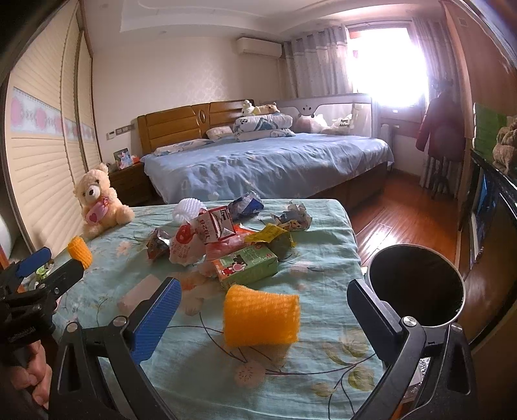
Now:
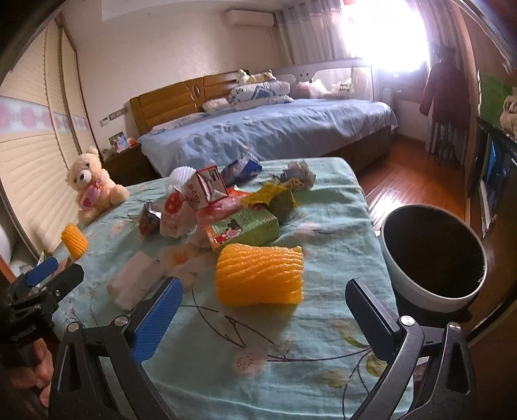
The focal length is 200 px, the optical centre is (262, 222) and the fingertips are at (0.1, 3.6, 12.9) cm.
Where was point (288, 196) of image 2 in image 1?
[287, 237]
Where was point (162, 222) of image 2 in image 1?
[172, 250]
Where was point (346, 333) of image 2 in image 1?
[332, 353]
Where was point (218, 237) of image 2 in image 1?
[225, 269]
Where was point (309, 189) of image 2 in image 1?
[305, 230]
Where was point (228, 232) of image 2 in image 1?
[234, 265]
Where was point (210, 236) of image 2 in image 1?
[218, 268]
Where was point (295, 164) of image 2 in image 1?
[294, 206]
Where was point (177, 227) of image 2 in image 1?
[187, 257]
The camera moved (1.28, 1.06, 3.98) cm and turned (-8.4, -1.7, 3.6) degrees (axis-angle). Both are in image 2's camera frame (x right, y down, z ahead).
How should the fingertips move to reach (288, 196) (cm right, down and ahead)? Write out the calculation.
Same point in image 1: (287, 237)
Lens distortion: small
Corrected for the turn = (287, 237) rotated by (8.4, 1.7, -3.6) degrees = (293, 206)
Parallax in y = 206 - 196 = 10 px
Pixels from centre = 206 - 222 = -16 px
Depth = (focal length * move down - pixels from centre * move ahead) / parallax = (200 * 1.06 - (-16) * 3.98) / 10 = (212 - (-63.68)) / 10 = 275.68 / 10 = 27.6 cm
Right of the camera = (x - centre x) * depth / focal length = (288 - 262) * 27.6 / 200 = 3.6 cm
Down from the camera = (y - centre y) * depth / focal length = (196 - 222) * 27.6 / 200 = -3.6 cm
From the fingertips = (right, down, depth) - fingertips = (3.6, -3.6, 27.6) - (0.1, 3.6, 12.9) = (3.5, -7.2, 14.7) cm
Between the fingers? no
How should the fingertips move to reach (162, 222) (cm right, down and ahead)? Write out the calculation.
Same point in image 1: (172, 250)
Lens distortion: too large to triangulate
Depth by eye ≈ 27.6 cm
Right of the camera ≈ -15.1 cm
Down from the camera ≈ 0.0 cm
From the fingertips = (right, down, depth) - fingertips = (-15.1, 0.0, 27.6) - (0.1, 3.6, 12.9) = (-15.2, -3.6, 14.7) cm
Between the fingers? no
